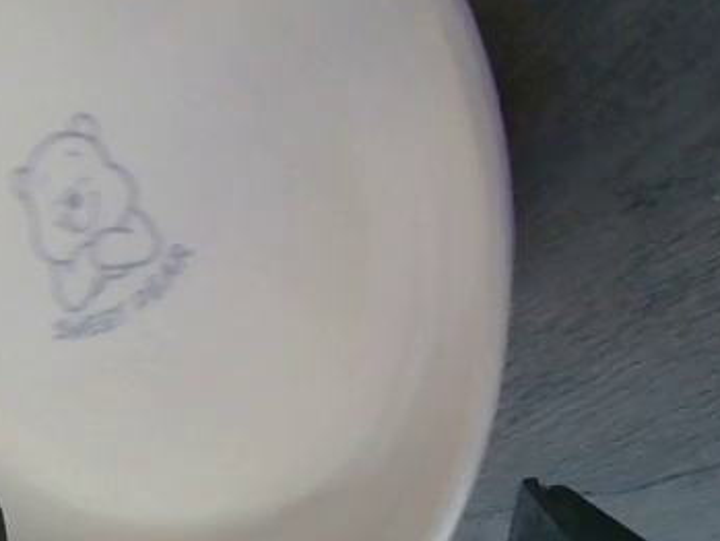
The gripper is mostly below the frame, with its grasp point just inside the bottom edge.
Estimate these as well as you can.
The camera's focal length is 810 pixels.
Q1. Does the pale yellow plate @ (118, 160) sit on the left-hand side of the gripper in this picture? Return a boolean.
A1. true

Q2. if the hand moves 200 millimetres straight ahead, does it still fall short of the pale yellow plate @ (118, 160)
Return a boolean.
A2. false

